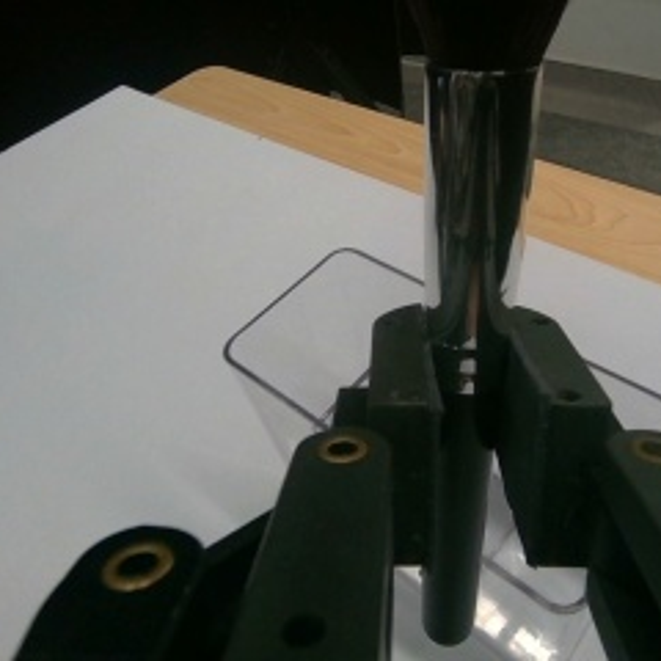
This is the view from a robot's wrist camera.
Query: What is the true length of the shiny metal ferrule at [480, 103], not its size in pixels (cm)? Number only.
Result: 3.6
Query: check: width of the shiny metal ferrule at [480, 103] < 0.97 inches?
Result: yep
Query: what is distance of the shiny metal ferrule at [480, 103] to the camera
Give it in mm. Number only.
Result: 74
